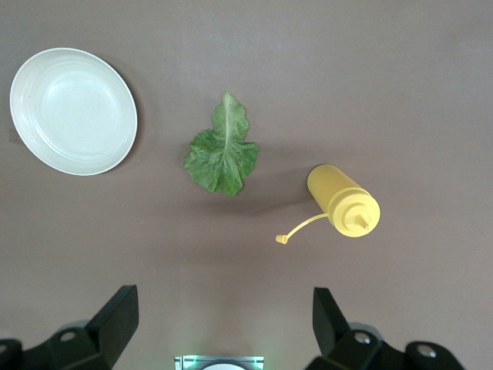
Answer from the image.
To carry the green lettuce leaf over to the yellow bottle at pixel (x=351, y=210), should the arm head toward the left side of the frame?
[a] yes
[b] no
b
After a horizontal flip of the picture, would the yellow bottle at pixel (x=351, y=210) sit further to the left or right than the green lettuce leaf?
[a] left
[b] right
a
